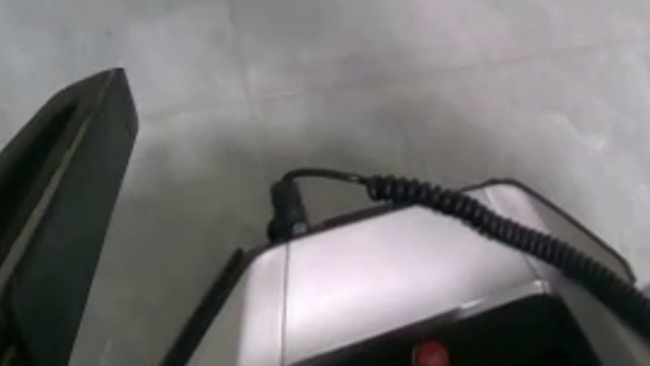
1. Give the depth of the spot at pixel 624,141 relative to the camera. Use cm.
97 cm.
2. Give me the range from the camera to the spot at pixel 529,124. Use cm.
93 cm.
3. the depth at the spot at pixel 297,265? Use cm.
58 cm.
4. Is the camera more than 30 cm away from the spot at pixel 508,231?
Yes.
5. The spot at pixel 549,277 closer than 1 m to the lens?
Yes.
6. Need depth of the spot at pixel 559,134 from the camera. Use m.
0.94 m.
